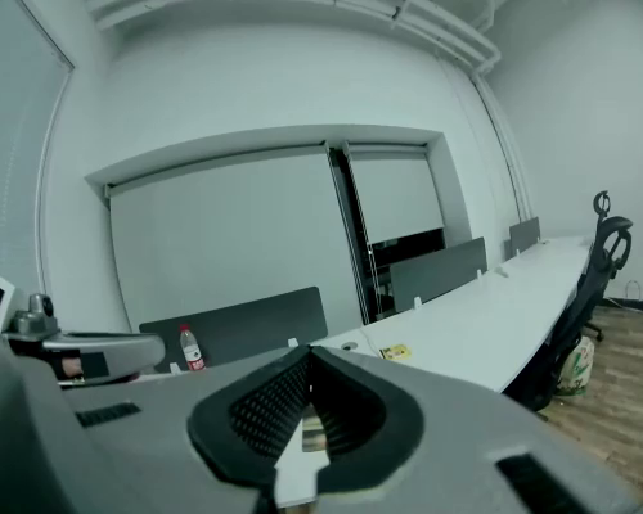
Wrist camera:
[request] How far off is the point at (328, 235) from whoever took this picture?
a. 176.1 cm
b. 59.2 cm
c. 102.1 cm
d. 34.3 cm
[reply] c
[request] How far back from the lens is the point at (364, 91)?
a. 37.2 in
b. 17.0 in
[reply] a
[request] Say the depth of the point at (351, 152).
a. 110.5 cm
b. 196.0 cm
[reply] a
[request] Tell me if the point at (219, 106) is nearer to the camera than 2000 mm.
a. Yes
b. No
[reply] a
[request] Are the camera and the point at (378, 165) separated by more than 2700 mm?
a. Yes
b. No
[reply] b
